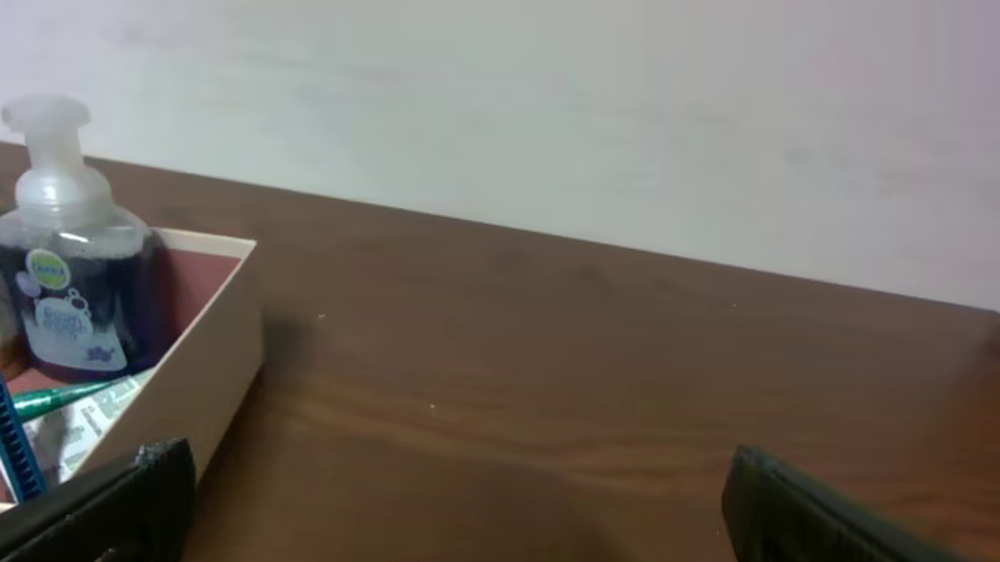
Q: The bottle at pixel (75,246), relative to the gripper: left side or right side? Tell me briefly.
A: From what I can see, left.
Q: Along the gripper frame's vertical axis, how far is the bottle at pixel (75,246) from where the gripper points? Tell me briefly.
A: Go 2.5 centimeters down.
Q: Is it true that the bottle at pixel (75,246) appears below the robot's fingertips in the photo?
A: No.
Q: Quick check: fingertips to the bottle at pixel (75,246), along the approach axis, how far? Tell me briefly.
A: 18.4 centimeters along the approach axis.
